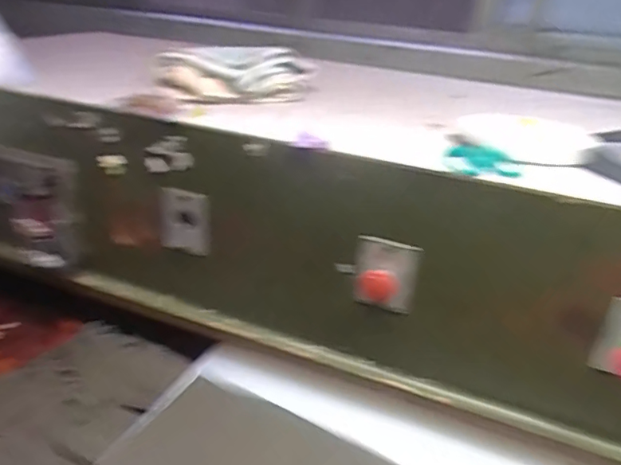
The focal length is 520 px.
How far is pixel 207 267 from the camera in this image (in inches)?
29.17

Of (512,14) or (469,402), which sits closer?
(469,402)

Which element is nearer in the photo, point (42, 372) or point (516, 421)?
point (516, 421)

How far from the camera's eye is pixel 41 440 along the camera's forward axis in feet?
2.046

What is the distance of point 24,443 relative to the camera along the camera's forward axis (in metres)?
0.619

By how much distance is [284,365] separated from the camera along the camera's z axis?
27.20 inches

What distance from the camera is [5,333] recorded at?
2.679 ft

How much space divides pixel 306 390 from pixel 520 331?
0.907ft

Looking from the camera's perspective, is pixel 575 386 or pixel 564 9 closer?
pixel 575 386

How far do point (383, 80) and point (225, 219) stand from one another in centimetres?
37.2

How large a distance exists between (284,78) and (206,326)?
393 mm

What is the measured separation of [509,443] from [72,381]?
56.9 cm

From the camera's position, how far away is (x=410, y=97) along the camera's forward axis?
897 mm

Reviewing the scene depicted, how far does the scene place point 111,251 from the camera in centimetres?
78.6

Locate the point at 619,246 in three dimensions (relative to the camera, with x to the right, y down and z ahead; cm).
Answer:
(31.5, 1.4, 52.8)

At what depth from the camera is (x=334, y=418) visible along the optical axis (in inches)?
25.24

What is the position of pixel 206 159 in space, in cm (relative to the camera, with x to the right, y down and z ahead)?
(-13.3, -9.3, 65.9)

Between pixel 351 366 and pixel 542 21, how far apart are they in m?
1.641

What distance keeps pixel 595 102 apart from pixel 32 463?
41.34 inches

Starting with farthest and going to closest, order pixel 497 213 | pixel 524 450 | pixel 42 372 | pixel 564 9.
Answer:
pixel 564 9
pixel 42 372
pixel 524 450
pixel 497 213

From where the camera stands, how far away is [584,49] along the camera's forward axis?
71.44 inches

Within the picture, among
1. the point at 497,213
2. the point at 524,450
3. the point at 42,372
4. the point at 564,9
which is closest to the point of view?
the point at 497,213

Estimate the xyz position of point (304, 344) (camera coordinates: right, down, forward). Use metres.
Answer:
(-0.009, 0.151, 0.699)
